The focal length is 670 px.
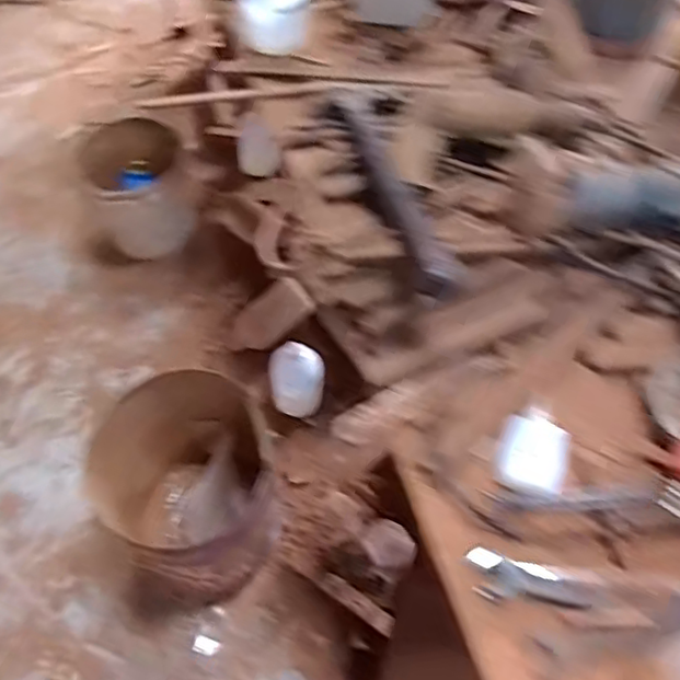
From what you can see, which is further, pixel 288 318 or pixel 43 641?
pixel 288 318

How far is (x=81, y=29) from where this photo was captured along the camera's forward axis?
82.07 inches

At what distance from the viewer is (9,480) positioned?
1.355 m

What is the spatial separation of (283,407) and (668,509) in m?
0.839

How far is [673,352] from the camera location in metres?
0.722

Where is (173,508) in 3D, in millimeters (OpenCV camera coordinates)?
(-328, 331, 1331)

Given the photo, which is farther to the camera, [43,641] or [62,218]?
[62,218]

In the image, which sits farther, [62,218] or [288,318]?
[62,218]

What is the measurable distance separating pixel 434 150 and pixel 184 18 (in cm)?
140.2

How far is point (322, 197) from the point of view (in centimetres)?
84.3

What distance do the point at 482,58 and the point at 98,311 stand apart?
106.2 cm

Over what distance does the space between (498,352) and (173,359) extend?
3.209 feet

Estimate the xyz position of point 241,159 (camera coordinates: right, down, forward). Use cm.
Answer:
(-26.3, -48.1, 175.1)

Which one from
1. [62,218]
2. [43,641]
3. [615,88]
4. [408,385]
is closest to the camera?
[408,385]

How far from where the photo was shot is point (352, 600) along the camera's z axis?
4.049 ft

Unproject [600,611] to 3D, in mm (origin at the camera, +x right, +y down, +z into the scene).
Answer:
(225, 234, 599)

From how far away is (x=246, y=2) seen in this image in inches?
37.77

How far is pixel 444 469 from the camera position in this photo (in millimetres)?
673

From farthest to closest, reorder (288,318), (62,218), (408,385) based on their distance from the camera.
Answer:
(62,218) > (288,318) > (408,385)

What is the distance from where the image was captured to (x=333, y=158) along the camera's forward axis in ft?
2.754

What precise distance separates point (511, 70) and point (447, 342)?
429 mm

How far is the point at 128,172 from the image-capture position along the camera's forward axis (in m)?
1.556

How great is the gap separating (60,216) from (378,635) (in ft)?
3.967
